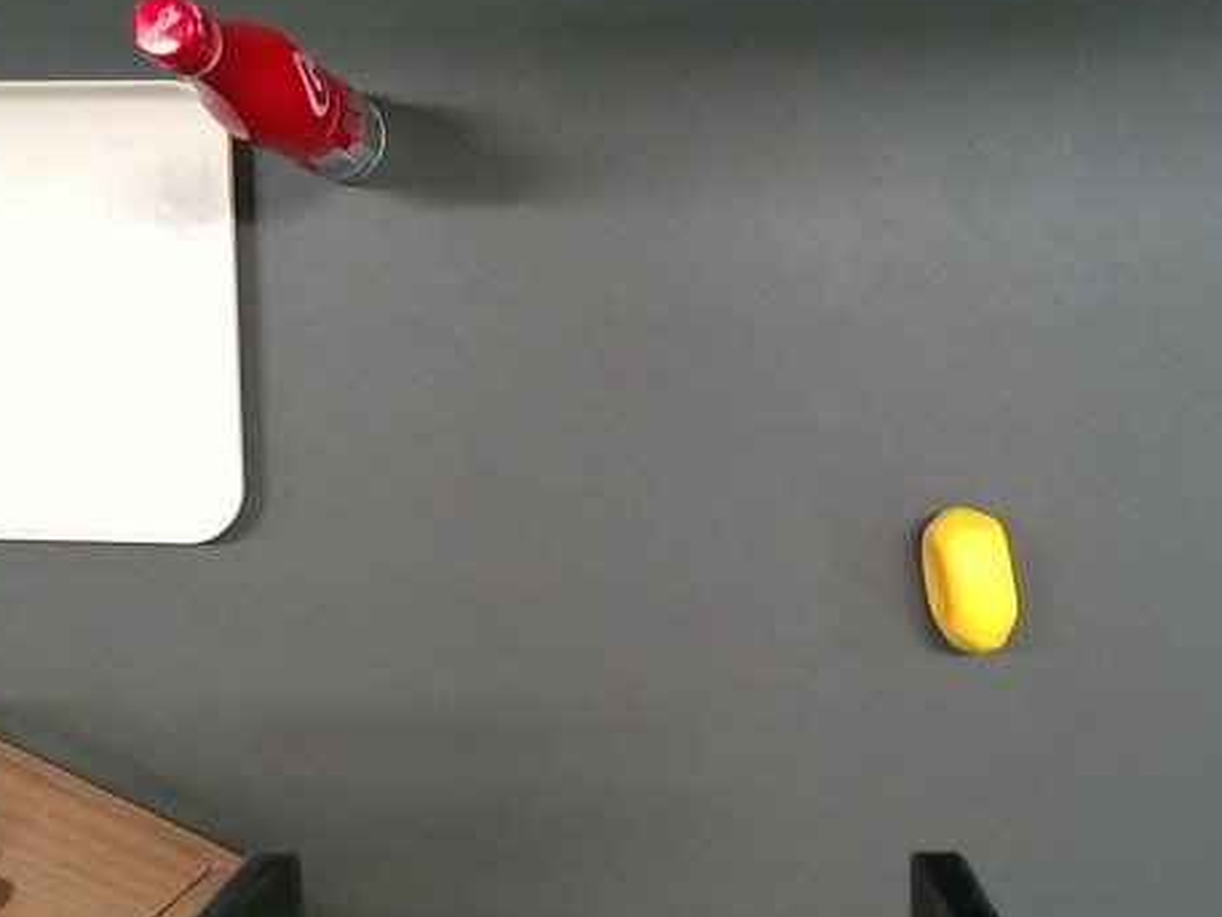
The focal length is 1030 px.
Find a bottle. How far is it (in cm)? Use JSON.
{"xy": [258, 84], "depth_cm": 45.7}
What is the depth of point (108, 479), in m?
0.608
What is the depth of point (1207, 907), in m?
0.611
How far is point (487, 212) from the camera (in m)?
0.584
